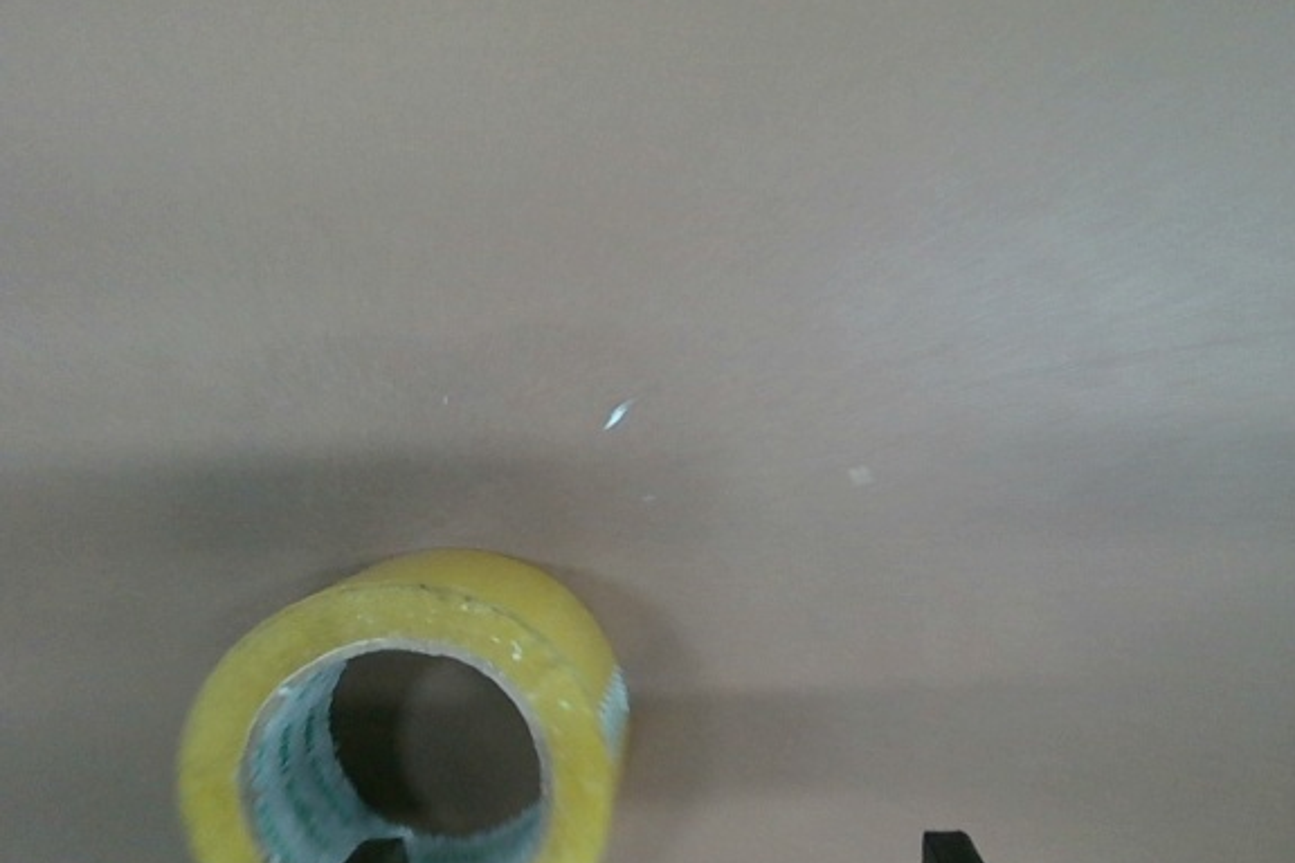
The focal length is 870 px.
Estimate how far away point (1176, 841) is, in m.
0.270
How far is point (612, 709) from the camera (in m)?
0.240
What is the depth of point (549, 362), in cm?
24.7
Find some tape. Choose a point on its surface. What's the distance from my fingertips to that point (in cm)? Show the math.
Where the fingertips would meet: at (667, 850), depth ≈ 16.4 cm
Tape: at (273, 810), depth ≈ 22.6 cm
Ahead = object depth − fingertip depth = 22.6 − 16.4 = 6.2 cm
Right of the fingertips ≈ -10.7 cm
Down from the fingertips ≈ 1.2 cm
Distance = √(ahead² + right² + down²) = √(6.2² + (-10.7)² + 1.2²) = 12.4 cm
